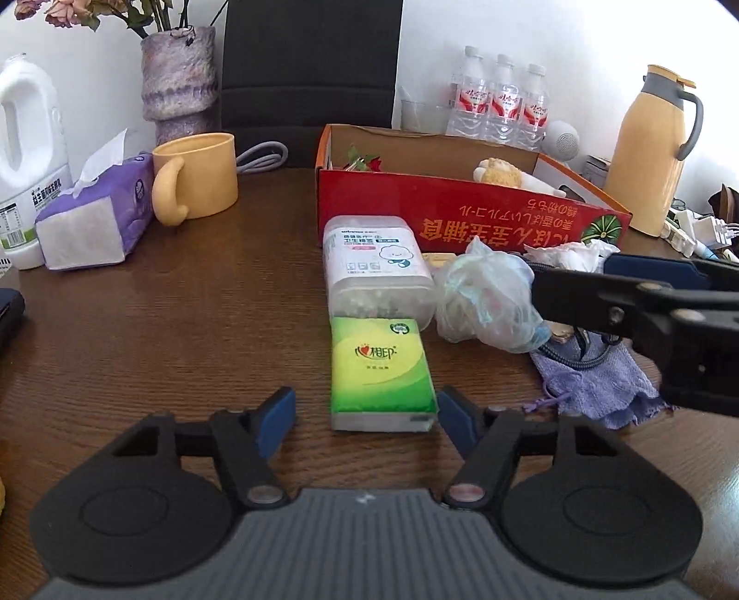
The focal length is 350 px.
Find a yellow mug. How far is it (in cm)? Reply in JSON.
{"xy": [196, 184], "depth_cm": 30.7}
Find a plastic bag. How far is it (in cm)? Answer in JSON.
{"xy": [483, 290], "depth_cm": 17.2}
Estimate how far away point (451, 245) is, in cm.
29.9
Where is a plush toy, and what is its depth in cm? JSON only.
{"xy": [496, 171], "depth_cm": 35.9}
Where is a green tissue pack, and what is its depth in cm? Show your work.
Position in the image: (381, 378)
Edge pixels: (332, 374), (429, 374)
Size in pixels = 429 - 332 = 97 px
Physical size ≈ 4.8 cm
Distance = focal length × physical size / size in pixels = 350 × 4.8 / 97 = 17.3 cm
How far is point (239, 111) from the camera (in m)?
0.424
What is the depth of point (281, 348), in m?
0.201
